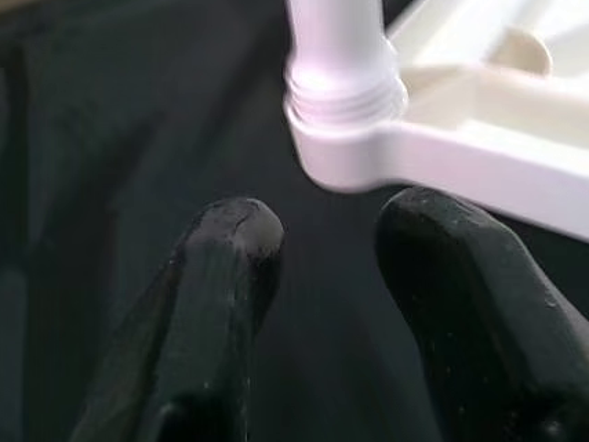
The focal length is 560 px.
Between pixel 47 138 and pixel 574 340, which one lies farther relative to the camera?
pixel 47 138

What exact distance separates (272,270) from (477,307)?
0.098 ft

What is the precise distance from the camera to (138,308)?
0.069m

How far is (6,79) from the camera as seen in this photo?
0.357 m

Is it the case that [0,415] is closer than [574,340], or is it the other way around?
[574,340]

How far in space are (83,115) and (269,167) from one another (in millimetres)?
132

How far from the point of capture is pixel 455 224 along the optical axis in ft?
0.259

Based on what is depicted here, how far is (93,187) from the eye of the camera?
0.905 feet

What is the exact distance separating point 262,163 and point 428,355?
0.185m

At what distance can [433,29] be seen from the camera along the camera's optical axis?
282 millimetres

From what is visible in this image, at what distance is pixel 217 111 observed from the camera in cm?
29.5

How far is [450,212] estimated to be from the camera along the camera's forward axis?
3.25 inches

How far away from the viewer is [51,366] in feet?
0.690

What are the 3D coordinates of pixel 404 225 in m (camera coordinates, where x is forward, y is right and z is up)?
(0.087, 0.017, -0.001)

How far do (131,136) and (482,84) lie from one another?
178 mm

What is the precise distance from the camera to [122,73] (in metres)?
0.339

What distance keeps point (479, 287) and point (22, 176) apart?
0.917 feet

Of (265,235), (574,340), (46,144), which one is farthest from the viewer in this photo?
(46,144)

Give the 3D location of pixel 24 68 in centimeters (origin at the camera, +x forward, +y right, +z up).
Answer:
(36.3, -17.9, 10.1)

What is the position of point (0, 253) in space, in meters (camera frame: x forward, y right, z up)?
(0.256, -0.134, -0.015)

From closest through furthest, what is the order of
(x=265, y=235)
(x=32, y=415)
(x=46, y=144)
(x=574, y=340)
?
(x=574, y=340) < (x=265, y=235) < (x=32, y=415) < (x=46, y=144)

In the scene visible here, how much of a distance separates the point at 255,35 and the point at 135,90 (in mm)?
80

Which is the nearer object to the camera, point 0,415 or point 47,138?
point 0,415
